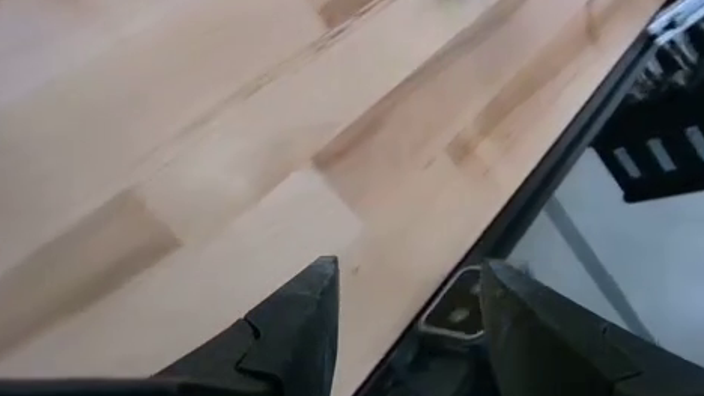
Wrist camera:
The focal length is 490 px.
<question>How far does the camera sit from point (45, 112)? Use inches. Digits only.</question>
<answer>7.5</answer>
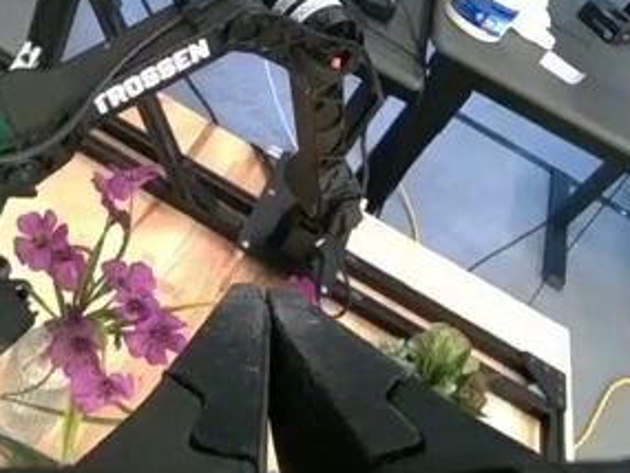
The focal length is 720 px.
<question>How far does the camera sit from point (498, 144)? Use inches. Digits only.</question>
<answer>122.3</answer>
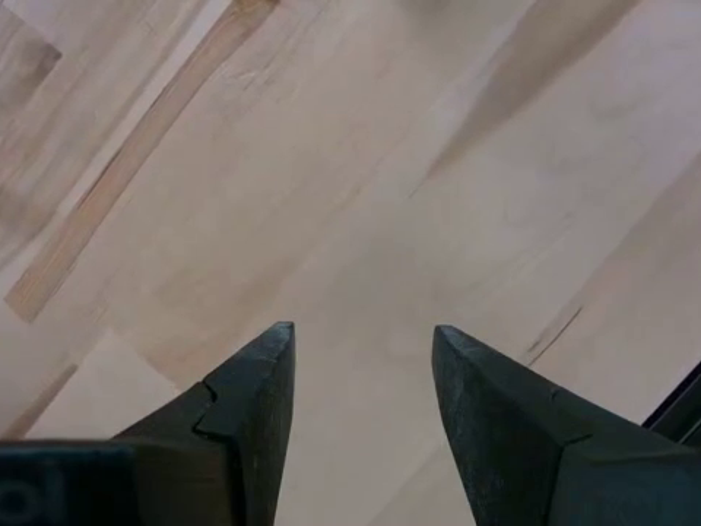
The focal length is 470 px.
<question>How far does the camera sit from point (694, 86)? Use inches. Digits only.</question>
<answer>7.0</answer>
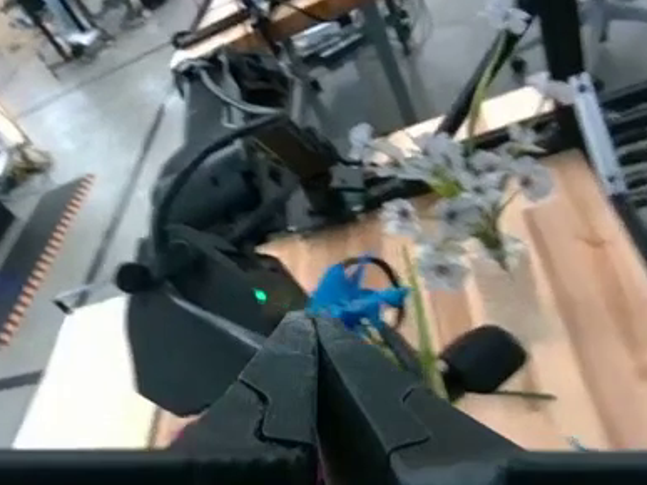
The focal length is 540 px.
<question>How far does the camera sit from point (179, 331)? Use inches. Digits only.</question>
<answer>9.0</answer>
